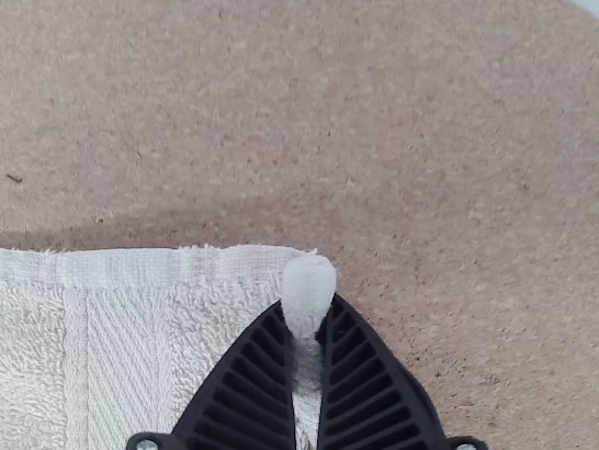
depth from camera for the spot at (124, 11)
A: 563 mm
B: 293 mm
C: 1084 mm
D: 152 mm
D
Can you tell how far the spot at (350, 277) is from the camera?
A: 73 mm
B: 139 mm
B
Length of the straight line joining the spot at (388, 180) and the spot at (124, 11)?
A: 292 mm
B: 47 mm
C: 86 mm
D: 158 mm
C
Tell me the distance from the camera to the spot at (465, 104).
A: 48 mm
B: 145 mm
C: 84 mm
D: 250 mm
B
